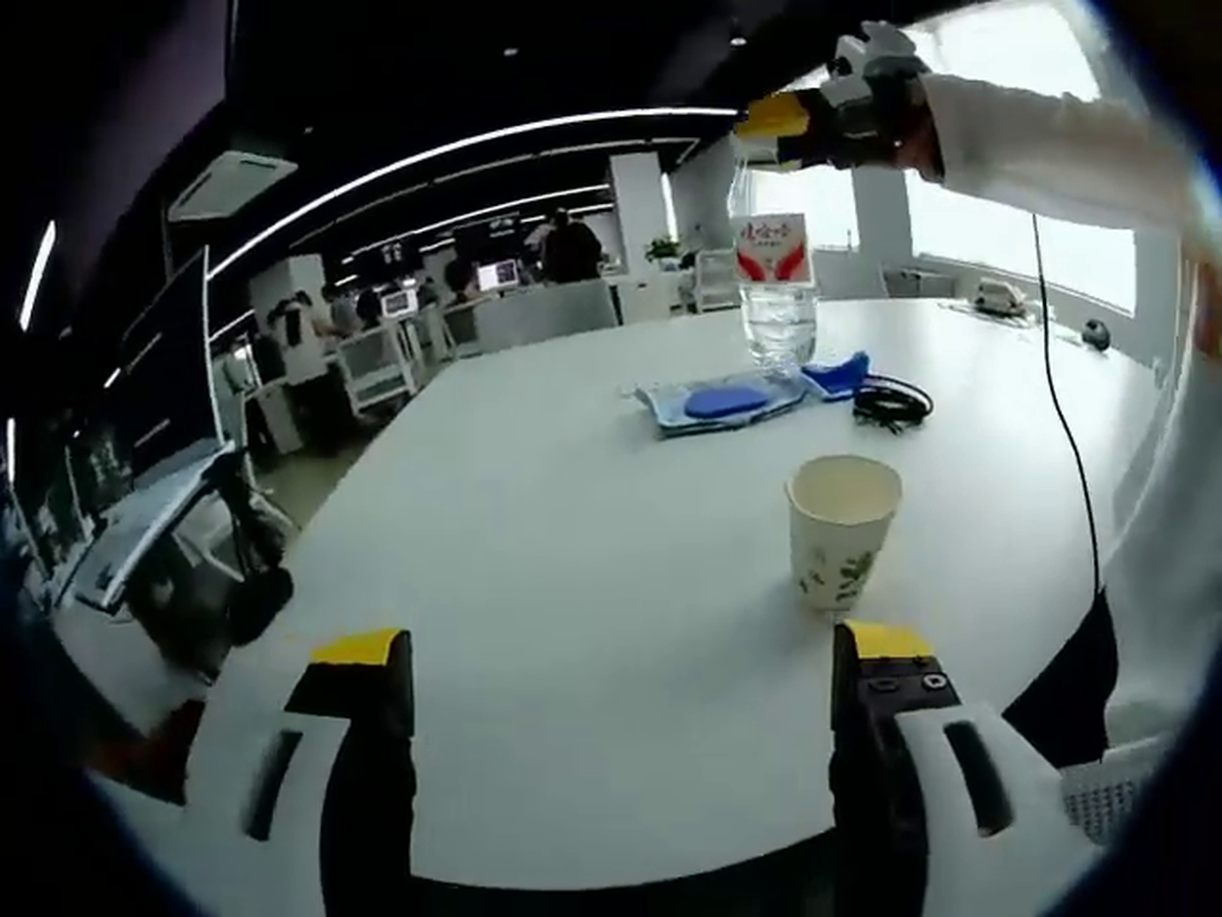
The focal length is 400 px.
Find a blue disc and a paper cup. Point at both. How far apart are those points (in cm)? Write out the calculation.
Blue disc: at (736, 400), depth ≈ 49.1 cm
Paper cup: at (842, 495), depth ≈ 22.7 cm
Offset across the image ≈ 9.4 cm
Depth offset = 49.1 - 22.7 = 26.4 cm
Total distance = sqrt(offset across the image^2 + depth offset^2) = sqrt(9.4^2 + 26.4^2) = 28.0 cm
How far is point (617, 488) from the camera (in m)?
0.382
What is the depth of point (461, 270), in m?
2.266
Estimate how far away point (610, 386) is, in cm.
64.2
